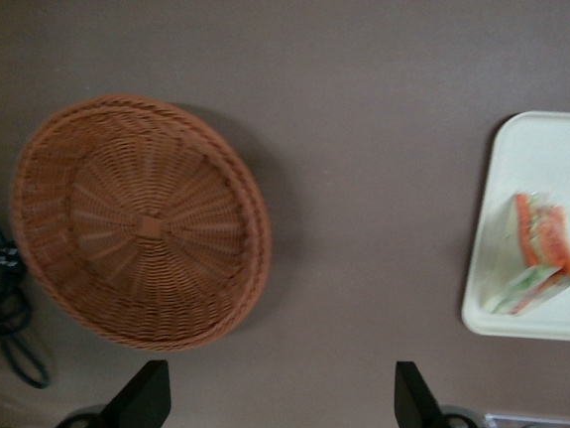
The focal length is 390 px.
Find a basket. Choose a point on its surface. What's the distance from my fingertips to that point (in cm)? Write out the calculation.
Where the fingertips would meet: at (285, 366), depth ≈ 16.3 cm
Basket: at (140, 220), depth ≈ 46.5 cm
Ahead = object depth - fingertip depth = 46.5 - 16.3 = 30.2 cm
Right of the fingertips ≈ -19.9 cm
Down from the fingertips ≈ -8.0 cm
Straight-line distance = √(ahead² + right² + down²) = √(30.2² + (-19.9)² + (-8.0)²) = 37.0 cm
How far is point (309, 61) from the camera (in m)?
0.401
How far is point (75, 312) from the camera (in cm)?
46.6
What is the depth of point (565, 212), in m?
0.432
